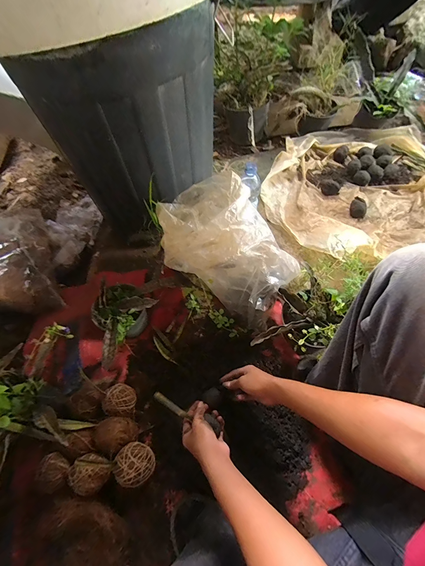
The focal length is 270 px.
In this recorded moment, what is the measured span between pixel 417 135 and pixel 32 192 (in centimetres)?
147.5

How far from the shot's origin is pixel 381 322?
34.6 cm

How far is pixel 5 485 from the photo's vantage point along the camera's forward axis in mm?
590

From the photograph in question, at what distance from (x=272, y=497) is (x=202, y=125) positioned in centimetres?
83.6

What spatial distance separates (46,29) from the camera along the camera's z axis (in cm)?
35.3

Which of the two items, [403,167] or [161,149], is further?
[403,167]

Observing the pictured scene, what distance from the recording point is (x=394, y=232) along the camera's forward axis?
86.1 centimetres

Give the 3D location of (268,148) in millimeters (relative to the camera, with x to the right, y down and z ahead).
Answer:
(229, -550, 1141)

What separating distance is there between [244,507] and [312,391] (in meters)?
0.184

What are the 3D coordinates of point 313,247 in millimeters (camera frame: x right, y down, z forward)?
(287, -99, 780)

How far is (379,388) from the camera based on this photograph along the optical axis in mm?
353

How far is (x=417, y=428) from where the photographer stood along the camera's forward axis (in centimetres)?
28.9

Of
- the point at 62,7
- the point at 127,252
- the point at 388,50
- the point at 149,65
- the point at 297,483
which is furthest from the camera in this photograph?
the point at 388,50

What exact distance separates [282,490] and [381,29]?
6.720ft

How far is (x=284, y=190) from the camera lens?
3.268 feet

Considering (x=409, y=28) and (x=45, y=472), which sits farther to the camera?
(x=409, y=28)

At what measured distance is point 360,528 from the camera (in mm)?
336

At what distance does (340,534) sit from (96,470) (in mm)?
435

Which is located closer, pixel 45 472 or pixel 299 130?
pixel 45 472

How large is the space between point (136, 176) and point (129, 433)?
581 mm

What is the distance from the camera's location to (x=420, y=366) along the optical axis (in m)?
0.321

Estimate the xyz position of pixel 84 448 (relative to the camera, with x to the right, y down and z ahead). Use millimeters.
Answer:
(-269, 348, 557)

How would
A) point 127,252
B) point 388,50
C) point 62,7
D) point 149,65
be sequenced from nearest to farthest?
point 62,7 → point 149,65 → point 127,252 → point 388,50
